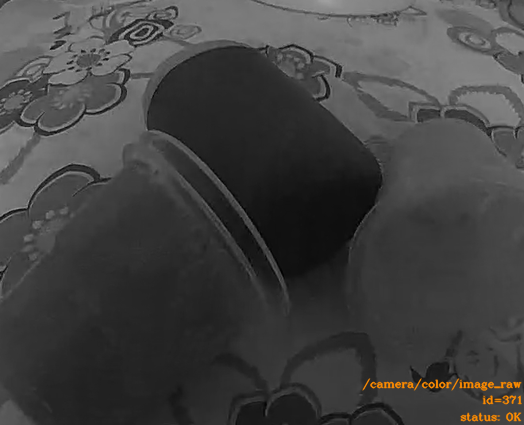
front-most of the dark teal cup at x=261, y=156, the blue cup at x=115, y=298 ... the blue cup
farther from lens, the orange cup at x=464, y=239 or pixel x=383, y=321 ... pixel x=383, y=321
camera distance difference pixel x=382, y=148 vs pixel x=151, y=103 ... 42 millimetres
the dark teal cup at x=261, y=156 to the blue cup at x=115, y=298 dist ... 77 millimetres
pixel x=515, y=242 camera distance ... 143 millimetres
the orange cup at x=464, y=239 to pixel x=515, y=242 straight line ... 18 millimetres
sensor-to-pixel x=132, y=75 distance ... 320 millimetres
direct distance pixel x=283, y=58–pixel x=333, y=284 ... 195 millimetres
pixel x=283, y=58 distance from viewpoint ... 332 millimetres
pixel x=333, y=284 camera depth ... 194 millimetres
